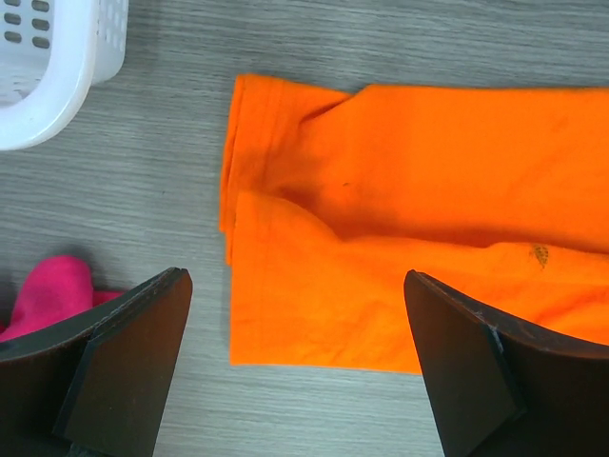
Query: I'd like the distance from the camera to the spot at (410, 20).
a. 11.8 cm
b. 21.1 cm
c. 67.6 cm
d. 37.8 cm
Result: b
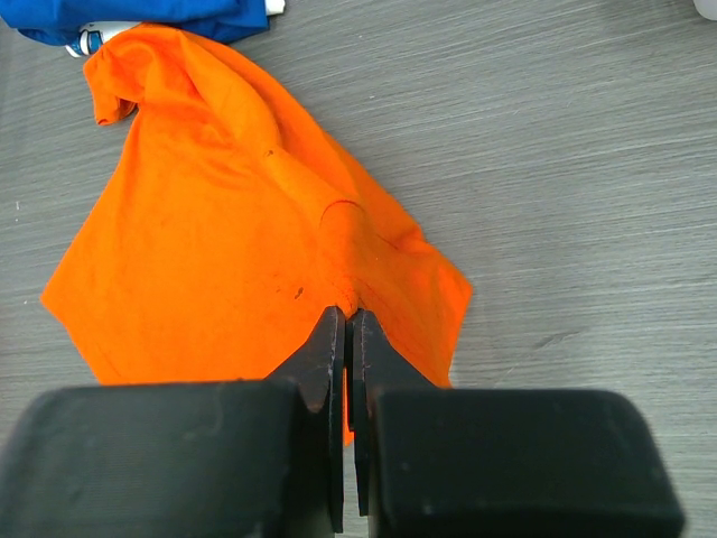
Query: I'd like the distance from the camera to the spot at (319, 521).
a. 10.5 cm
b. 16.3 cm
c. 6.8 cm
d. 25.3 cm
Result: c
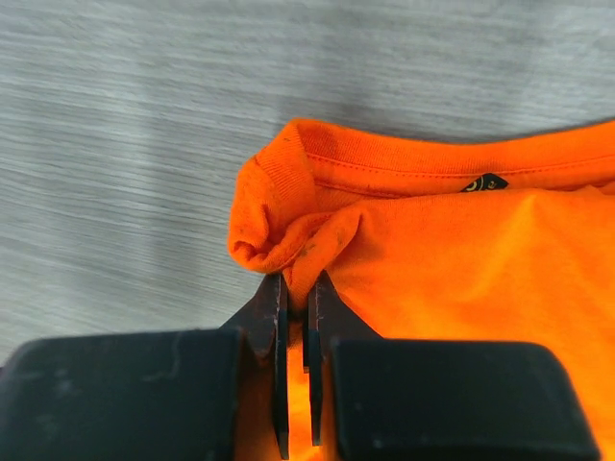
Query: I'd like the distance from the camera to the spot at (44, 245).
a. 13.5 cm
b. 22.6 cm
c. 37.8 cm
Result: b
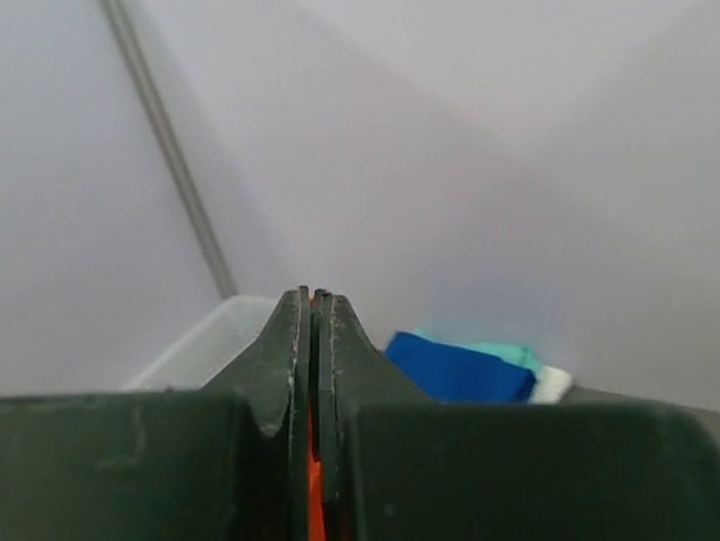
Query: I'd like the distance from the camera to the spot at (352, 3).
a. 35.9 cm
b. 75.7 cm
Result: b
